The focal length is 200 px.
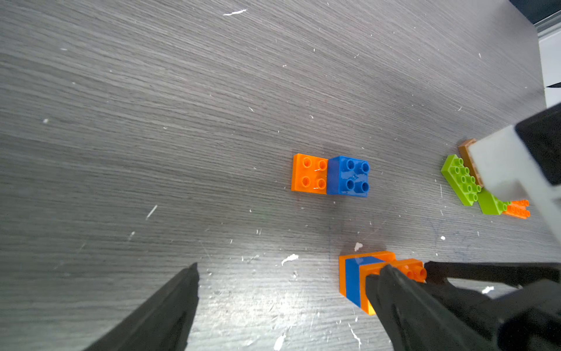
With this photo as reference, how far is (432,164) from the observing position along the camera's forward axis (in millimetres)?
266

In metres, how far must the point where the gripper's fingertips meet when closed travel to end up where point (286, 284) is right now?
0.09

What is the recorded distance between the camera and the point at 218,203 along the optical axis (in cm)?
15.6

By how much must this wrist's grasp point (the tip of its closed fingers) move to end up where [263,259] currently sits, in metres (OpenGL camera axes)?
(-0.017, -0.019, -0.069)

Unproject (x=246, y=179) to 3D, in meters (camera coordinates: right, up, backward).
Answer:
(-0.032, -0.007, -0.167)

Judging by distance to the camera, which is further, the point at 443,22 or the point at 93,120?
the point at 443,22

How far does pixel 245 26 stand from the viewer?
185mm

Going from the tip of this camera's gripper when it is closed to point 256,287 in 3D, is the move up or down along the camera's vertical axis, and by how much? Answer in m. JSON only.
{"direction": "down", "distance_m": 0.039}

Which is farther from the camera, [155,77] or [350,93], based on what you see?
[350,93]

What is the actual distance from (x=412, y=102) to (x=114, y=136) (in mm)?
326

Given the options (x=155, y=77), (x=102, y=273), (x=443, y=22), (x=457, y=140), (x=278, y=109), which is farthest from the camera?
(x=443, y=22)

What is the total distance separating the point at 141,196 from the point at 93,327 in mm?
77

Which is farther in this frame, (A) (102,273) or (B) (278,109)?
(B) (278,109)

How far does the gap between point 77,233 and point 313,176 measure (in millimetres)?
171

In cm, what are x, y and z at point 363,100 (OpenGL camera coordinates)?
(9.5, 7.6, -23.1)

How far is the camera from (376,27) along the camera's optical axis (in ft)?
0.84

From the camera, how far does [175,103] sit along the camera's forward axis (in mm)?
153

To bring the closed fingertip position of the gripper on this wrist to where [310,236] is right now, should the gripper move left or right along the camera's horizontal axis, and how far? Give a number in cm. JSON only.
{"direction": "right", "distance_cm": 2.5}

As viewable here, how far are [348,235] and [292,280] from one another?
0.07 meters

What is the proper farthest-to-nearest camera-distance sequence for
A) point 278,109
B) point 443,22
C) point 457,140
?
point 443,22 → point 457,140 → point 278,109

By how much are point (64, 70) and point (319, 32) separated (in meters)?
0.22

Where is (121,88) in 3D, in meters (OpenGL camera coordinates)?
(-0.117, 0.055, -0.141)

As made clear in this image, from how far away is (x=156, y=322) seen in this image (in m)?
0.07

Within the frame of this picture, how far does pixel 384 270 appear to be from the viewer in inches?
3.64

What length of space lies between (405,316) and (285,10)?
250 millimetres

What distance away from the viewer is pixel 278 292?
0.542 ft

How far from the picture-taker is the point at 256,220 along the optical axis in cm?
16.6
